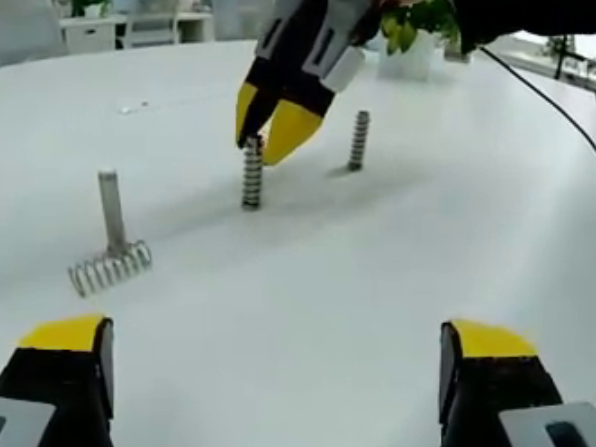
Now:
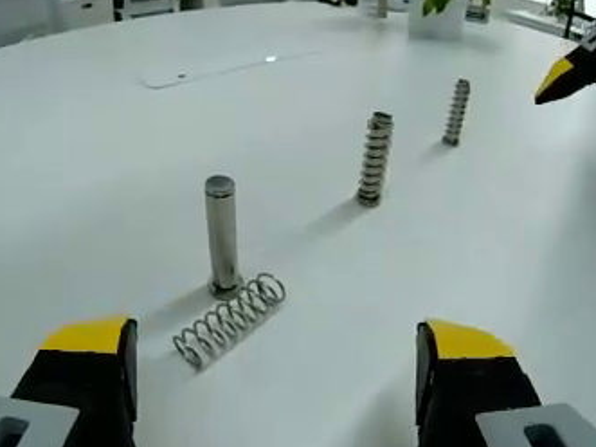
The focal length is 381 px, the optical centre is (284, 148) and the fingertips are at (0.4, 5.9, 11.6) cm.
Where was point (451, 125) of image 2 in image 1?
[354, 151]
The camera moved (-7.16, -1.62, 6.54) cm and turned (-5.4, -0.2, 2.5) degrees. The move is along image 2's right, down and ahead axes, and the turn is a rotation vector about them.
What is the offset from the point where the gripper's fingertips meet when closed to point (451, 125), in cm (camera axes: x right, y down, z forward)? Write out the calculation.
In image 1: (354, 151)
Lens distortion: too large to triangulate
Estimated depth ≈ 30.9 cm
Right of the camera ≈ 14.4 cm
Down from the camera ≈ -2.0 cm
From the fingertips = (right, down, depth) - fingertips = (14.4, -2.0, 30.9) - (0.4, 5.9, 11.6) = (14.0, -7.9, 19.3) cm
Between the fingers? no
